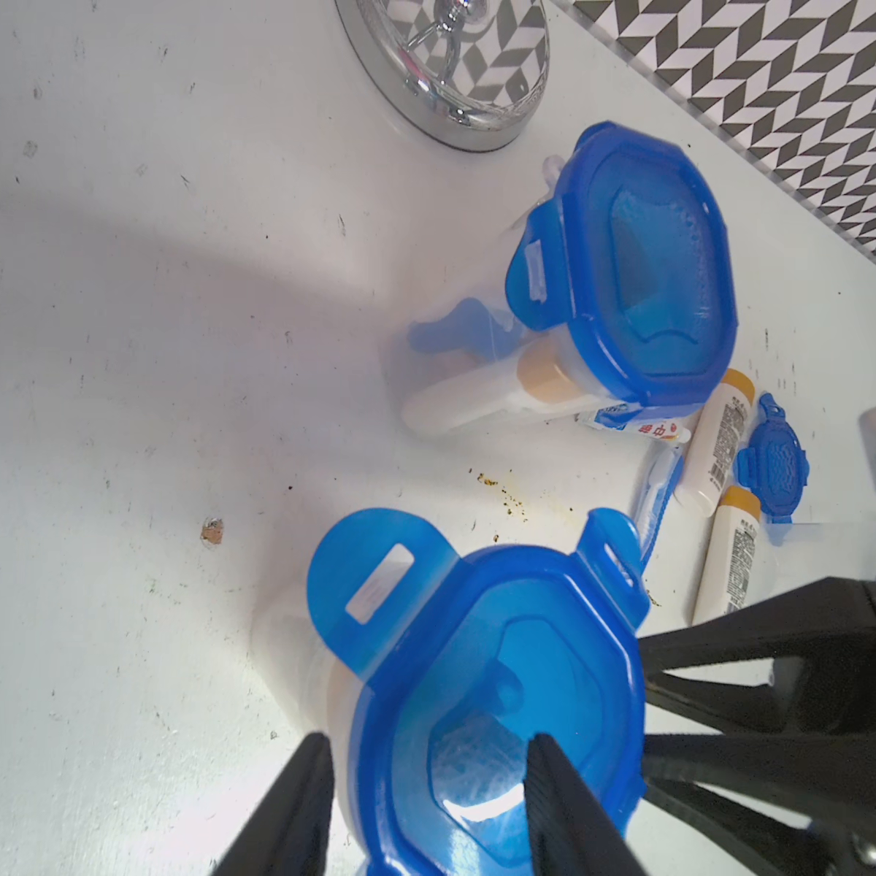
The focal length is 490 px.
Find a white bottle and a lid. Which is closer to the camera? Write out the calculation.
White bottle: pixel (725, 415), depth ≈ 39.2 cm
Lid: pixel (488, 646), depth ≈ 12.0 cm
Depths: 12.0 < 39.2
Closer to the camera: lid
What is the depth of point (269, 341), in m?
0.244
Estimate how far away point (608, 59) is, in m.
0.395
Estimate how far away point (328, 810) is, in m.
0.090
